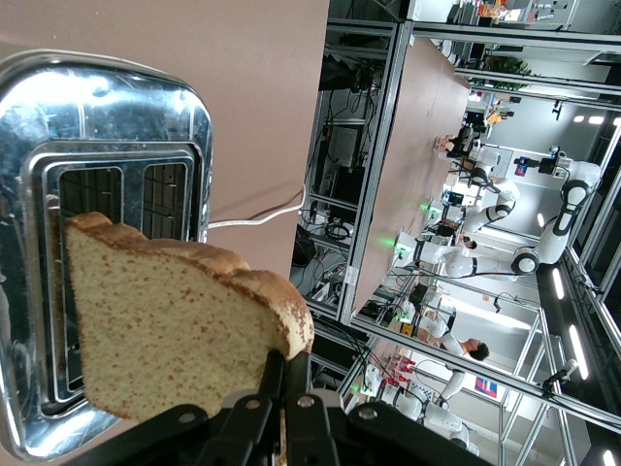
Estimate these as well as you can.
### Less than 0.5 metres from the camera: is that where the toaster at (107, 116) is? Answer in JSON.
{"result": true}

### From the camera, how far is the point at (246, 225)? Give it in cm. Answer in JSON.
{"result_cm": 68.8}

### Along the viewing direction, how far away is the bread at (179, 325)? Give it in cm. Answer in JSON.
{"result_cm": 17.3}

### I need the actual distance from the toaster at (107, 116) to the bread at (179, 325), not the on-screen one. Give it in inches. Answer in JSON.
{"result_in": 4.7}

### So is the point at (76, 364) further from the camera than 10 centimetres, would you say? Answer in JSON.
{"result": true}

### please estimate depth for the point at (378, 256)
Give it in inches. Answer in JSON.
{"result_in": 71.4}

